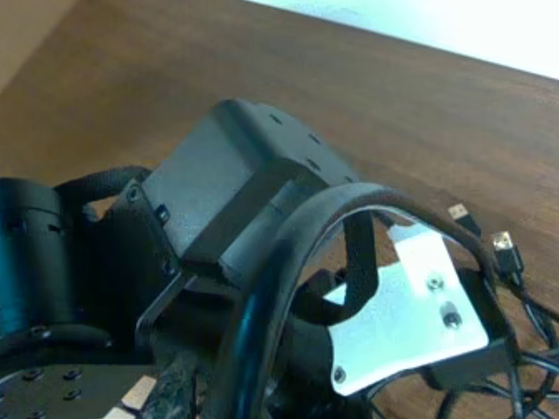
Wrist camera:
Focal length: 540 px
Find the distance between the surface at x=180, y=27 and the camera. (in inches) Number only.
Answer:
30.2
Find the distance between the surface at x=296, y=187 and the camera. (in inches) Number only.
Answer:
7.0
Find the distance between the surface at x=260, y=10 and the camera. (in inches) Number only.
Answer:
28.5
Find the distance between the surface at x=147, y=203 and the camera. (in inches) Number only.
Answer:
7.7
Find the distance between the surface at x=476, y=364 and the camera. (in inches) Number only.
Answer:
9.3
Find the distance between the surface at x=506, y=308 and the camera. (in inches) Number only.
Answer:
18.3
